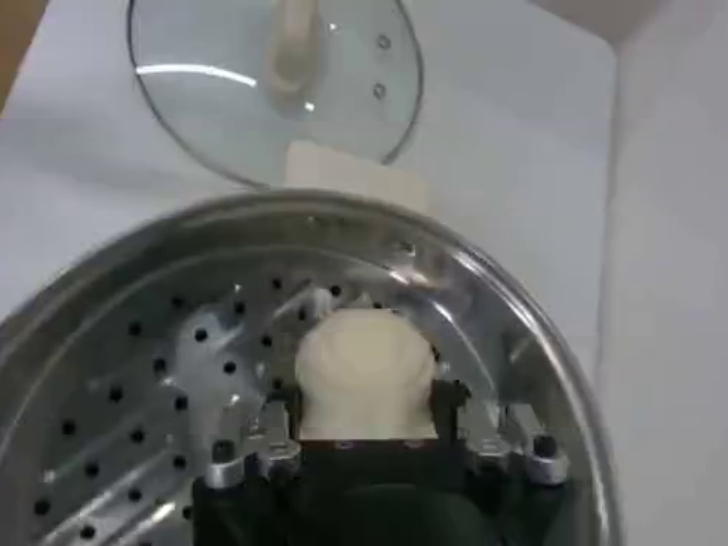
> What depth does the camera see the perforated tray at (x=132, y=401) at? Tell me briefly.
Approximately 237 mm.
> does the spot at (x=25, y=293) sit closer to the lens than the spot at (x=368, y=297) does
Write 1 for yes and 0 for no.
0
> How far off is the spot at (x=534, y=491) from whoever took this picture? Answer in a sentence.
Its depth is about 124 mm.
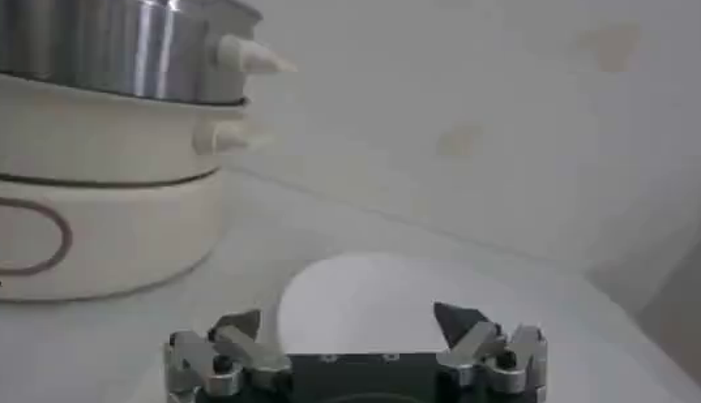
> What depth does the camera see the white plate at (x=366, y=300) at? Tell me briefly.
Approximately 383 mm.
> does the spot at (x=611, y=158) sit closer to the lens than the spot at (x=52, y=335) does
Write 1 for yes and 0 for no.
0
> How far off is the spot at (x=478, y=24) from whoever took this picture? Answer in a sentence.
Its depth is about 591 mm.
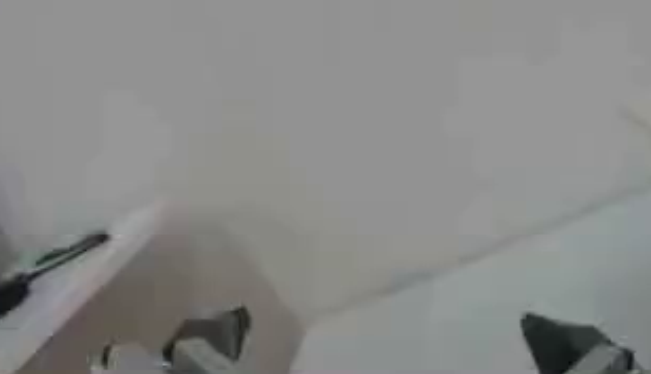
> What depth does the camera see the spot at (x=398, y=161) at? Tell me briefly.
Approximately 749 mm.
> does the spot at (x=373, y=258) sit closer to the lens than the spot at (x=622, y=305) does
Write 1 for yes and 0 for no.
0
> How far off is the spot at (x=284, y=60) from whoever took this picture? Answer in a sentence.
Its depth is about 739 mm.
